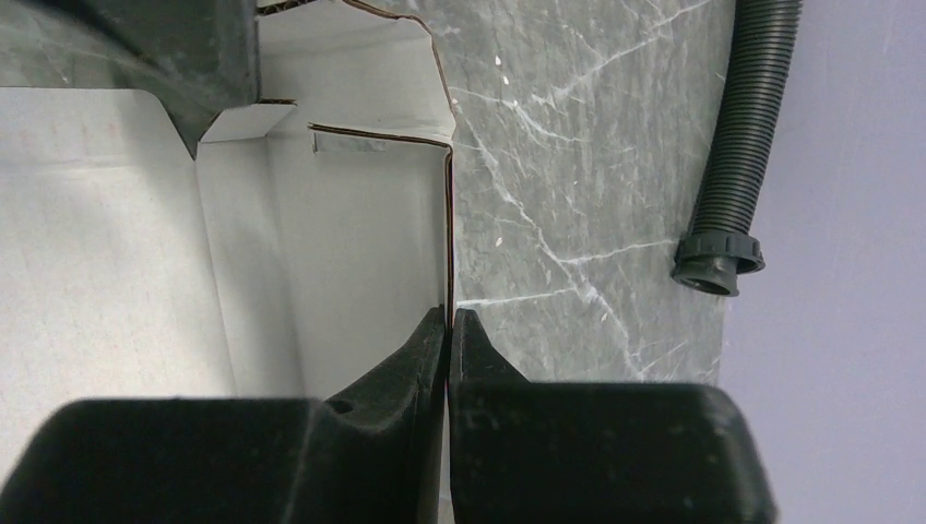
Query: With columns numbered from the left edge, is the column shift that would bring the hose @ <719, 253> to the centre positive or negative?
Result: negative
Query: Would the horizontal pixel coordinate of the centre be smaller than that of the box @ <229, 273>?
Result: no
